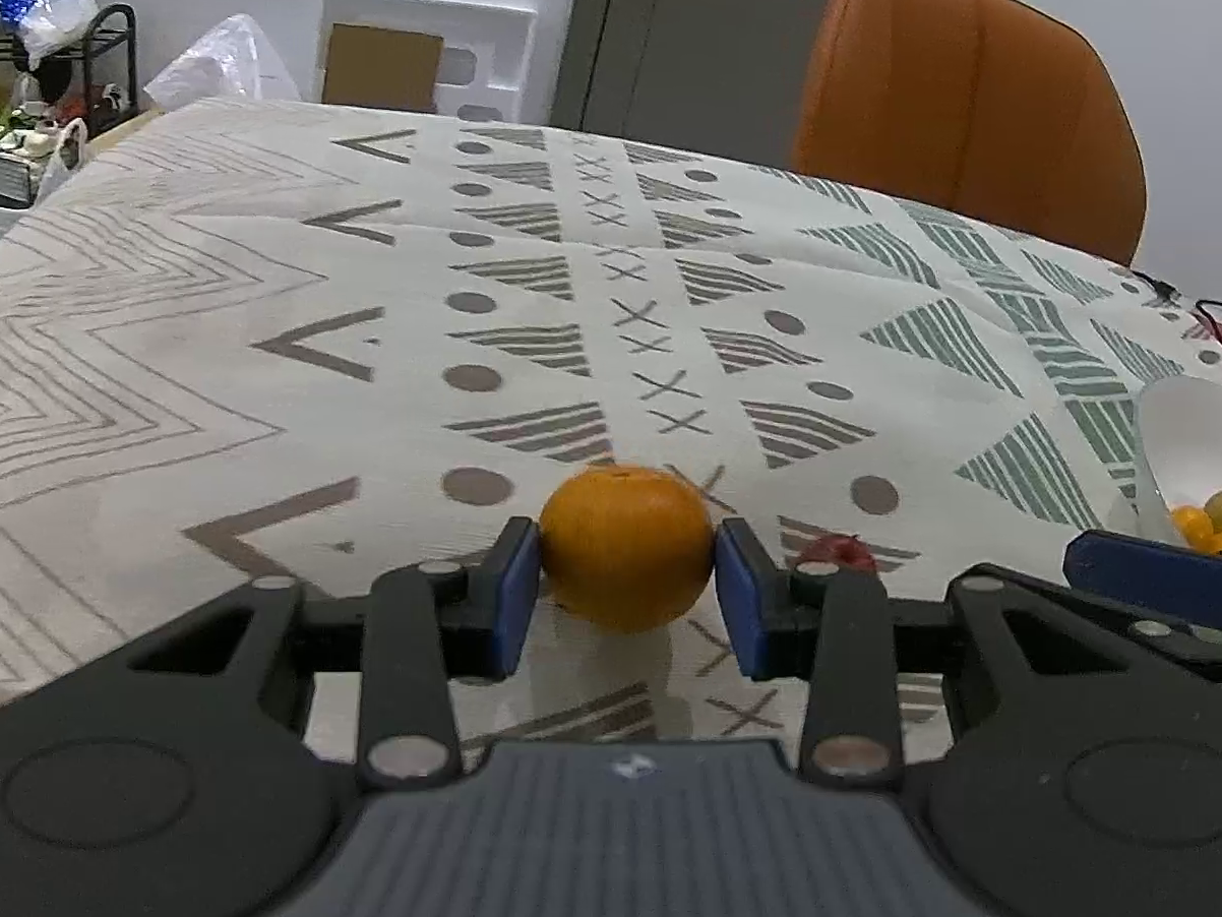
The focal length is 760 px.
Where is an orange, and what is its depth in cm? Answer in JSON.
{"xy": [624, 532], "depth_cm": 13.9}
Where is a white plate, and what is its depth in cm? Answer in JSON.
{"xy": [1206, 440], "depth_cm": 28.2}
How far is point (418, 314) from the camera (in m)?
0.26
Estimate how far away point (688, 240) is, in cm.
34.8
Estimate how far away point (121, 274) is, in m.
0.24
